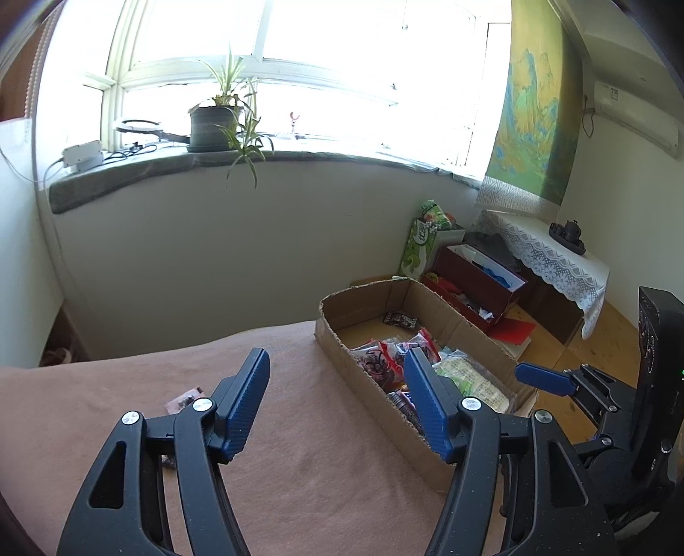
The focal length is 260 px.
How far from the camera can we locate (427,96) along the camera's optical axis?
1394mm

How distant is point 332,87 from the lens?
1.144 metres

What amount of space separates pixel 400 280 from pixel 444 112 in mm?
1821

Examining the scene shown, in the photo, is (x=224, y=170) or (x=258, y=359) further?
(x=224, y=170)

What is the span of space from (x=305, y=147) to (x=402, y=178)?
33.0 centimetres

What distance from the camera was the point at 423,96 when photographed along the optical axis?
1383 millimetres

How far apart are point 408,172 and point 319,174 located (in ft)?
1.026

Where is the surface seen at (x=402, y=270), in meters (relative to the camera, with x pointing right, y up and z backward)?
(0.257, 0.055, -1.004)

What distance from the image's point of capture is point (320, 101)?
1.178 metres

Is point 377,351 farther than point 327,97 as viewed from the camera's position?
No

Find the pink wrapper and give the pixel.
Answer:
(185, 397)

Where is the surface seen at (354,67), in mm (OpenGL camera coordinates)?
(98, 1245, -1129)

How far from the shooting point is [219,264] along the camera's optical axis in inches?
25.60

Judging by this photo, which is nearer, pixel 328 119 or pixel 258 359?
pixel 258 359

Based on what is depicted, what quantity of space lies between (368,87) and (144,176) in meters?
1.358

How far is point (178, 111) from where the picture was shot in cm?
87.7

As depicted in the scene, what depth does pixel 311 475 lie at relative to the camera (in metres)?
0.195

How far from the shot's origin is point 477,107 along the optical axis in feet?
5.078
